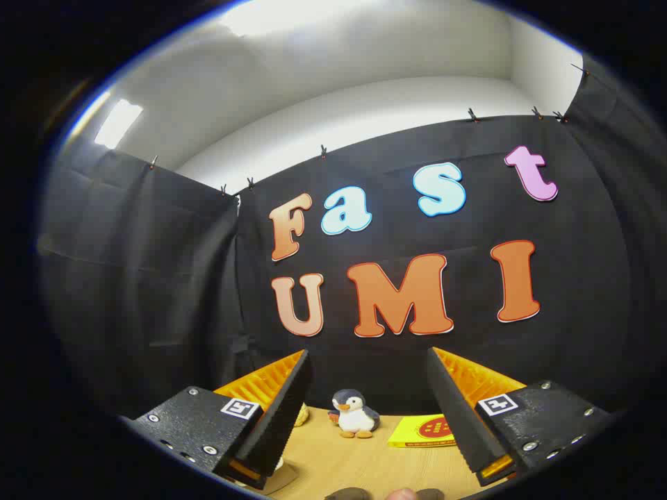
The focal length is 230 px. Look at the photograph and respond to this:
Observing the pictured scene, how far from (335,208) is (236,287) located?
0.763 meters

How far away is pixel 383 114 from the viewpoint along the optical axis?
1126 mm

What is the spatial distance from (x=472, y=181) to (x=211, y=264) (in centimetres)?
133.2

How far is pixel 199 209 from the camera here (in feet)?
3.975

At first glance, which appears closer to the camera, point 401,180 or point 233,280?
point 401,180

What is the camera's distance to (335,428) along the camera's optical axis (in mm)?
548

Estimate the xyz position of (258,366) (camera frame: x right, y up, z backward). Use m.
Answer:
(-0.436, -0.705, -1.039)

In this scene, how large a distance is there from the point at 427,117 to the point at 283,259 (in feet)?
3.834

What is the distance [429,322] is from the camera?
2.215 feet

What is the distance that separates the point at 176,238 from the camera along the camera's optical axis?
101.8 cm

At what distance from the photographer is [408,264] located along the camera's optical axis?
29.87 inches

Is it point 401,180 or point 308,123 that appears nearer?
point 401,180

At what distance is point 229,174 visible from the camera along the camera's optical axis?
1.734 metres

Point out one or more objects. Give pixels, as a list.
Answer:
- tabletop [360,462]

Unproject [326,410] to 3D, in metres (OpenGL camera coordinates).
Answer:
(-0.060, -0.729, -0.694)

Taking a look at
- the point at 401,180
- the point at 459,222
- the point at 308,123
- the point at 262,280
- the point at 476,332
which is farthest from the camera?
the point at 308,123

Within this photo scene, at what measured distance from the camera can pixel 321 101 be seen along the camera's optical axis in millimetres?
1444

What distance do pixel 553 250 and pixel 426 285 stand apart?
0.481 meters
